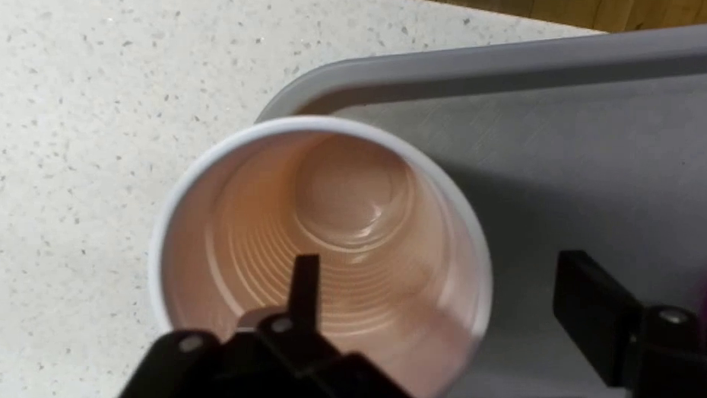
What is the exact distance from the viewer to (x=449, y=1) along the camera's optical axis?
1054 millimetres

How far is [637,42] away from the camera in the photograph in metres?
0.23

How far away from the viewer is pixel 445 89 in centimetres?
24.4

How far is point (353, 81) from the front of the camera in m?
0.23

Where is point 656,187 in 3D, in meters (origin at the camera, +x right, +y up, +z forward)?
(0.136, 0.005, 0.255)

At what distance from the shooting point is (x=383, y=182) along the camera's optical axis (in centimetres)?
24.6

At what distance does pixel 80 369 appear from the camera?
0.30 m

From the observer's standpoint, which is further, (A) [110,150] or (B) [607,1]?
(B) [607,1]

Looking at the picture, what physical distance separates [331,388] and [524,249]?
19.6cm

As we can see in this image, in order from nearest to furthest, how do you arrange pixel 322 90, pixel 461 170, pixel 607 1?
pixel 322 90
pixel 461 170
pixel 607 1

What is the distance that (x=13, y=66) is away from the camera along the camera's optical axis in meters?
0.26

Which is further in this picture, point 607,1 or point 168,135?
point 607,1

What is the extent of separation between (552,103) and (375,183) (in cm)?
8.5

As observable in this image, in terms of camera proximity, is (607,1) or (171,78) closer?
(171,78)

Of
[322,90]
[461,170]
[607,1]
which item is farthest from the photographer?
[607,1]

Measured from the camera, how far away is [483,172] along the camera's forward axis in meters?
0.26

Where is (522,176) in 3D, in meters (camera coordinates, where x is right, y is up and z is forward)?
(0.077, 0.010, 0.257)

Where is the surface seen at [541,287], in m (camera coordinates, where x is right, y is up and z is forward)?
(0.091, -0.043, 0.270)

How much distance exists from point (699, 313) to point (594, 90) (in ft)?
0.40

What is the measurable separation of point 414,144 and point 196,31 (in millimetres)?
111

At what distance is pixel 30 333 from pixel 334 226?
185 millimetres

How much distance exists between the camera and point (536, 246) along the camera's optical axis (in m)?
0.27

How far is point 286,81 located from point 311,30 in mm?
25
